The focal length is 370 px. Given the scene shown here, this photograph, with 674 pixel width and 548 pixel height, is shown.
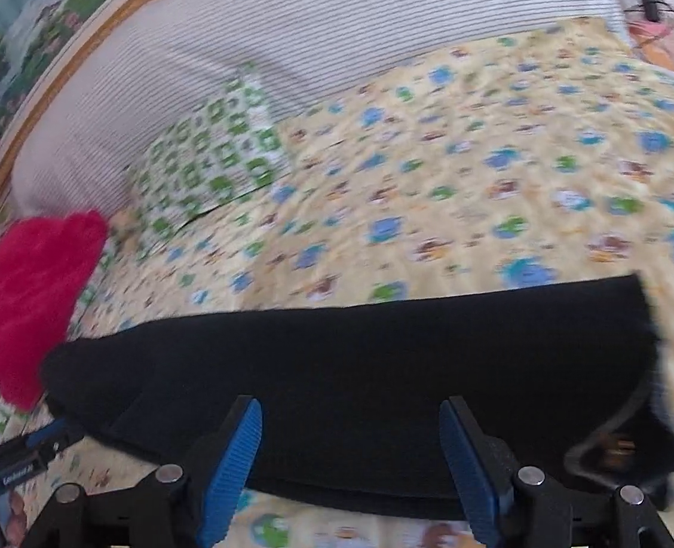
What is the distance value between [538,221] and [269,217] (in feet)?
1.14

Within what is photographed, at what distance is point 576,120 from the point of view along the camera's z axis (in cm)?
29.2

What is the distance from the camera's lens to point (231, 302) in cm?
40.1

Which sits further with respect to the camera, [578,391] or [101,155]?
[101,155]

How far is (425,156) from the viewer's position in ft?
1.23

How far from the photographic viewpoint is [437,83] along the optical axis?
1.693 ft

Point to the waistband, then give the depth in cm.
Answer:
(622, 440), 10.0 cm

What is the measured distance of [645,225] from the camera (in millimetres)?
178

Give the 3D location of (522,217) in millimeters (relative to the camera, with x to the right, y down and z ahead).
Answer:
(137, -45, 247)

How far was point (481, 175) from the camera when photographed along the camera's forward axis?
1.006ft

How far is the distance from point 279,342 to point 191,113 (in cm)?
53.8

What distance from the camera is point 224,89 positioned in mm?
585

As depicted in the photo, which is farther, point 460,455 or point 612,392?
point 612,392

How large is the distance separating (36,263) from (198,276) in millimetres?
446

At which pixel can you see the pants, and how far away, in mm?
[383, 380], 190 mm

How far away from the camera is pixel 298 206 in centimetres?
45.6

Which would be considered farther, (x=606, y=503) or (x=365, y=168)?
(x=365, y=168)

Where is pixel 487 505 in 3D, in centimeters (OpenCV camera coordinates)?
(3.3, 4.9, 6.3)

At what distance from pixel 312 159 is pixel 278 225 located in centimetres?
13.3
